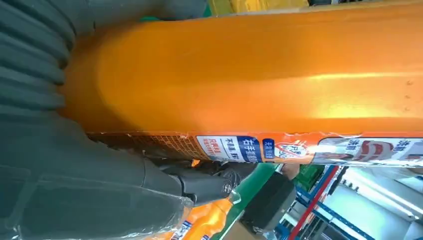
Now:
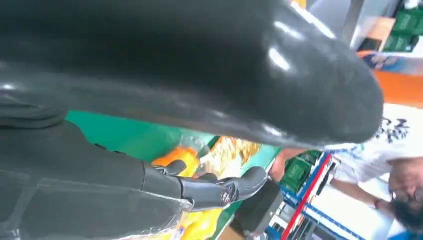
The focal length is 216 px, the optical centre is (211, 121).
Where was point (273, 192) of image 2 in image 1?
[286, 189]
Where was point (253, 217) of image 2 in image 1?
[263, 213]
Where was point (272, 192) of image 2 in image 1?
[285, 189]
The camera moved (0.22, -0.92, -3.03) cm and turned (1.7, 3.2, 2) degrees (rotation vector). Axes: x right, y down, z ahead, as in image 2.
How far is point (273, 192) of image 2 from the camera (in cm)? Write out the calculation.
In image 1: (286, 189)
Lens distortion: small
Without the rotation = (286, 189) rotated by (-1.7, -3.2, -2) degrees = (276, 192)
Parallax in x = 276 - 273 = 3 px, too small to triangulate
Depth by eye: about 83.7 cm
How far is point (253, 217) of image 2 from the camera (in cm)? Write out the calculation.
In image 1: (263, 213)
Lens distortion: small
Without the rotation = (263, 213) rotated by (-1.7, -3.2, -2) degrees = (254, 218)
Parallax in x = 254 - 253 = 1 px, too small to triangulate
Depth by eye: about 81.5 cm
